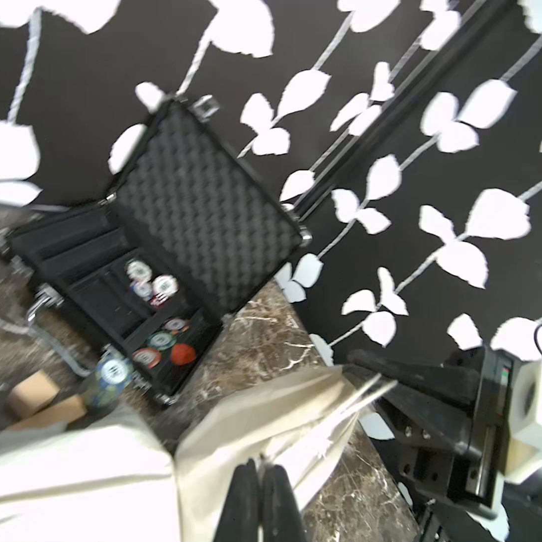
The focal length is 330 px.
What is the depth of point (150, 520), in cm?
27.7
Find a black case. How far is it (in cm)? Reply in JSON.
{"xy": [186, 214], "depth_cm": 57.2}
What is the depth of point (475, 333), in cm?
70.9
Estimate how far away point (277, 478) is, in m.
0.084
